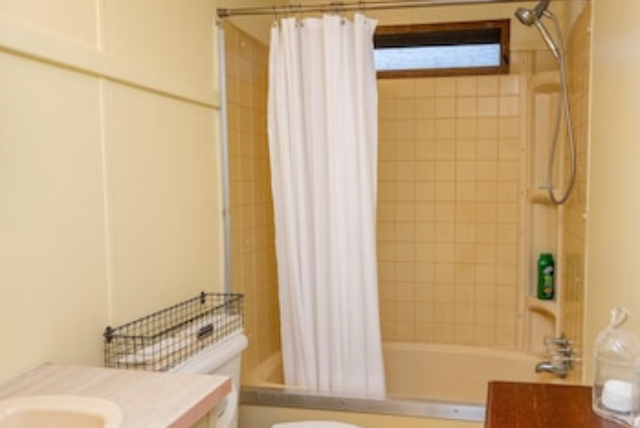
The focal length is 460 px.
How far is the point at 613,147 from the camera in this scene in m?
1.24

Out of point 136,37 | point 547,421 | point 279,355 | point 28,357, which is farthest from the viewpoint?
point 279,355

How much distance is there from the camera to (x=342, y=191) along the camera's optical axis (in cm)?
194

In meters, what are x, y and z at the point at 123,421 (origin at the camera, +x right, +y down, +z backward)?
(-0.36, 0.40, -1.01)

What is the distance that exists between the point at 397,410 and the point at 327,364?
0.37m

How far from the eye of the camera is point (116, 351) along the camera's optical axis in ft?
5.02

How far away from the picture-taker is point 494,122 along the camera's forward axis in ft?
8.23

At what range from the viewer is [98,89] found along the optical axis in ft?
5.03

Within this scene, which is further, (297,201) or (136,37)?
(297,201)

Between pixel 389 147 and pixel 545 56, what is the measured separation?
3.41 feet

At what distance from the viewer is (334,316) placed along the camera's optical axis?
2.00 metres

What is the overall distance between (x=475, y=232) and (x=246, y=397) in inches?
58.9

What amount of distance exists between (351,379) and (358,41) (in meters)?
1.42

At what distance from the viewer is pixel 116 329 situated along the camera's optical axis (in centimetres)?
157

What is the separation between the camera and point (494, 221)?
8.38ft

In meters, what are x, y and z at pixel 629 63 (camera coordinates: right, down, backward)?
(0.84, -0.41, -1.09)

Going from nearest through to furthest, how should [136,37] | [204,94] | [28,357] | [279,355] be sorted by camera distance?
[28,357], [136,37], [204,94], [279,355]

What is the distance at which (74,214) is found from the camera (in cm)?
147

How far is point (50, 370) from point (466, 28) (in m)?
2.29

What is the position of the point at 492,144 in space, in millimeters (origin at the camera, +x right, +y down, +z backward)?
(1018, -409, -2523)

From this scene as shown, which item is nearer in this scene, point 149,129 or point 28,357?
point 28,357

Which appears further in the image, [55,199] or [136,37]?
[136,37]

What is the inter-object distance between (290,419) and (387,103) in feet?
5.89
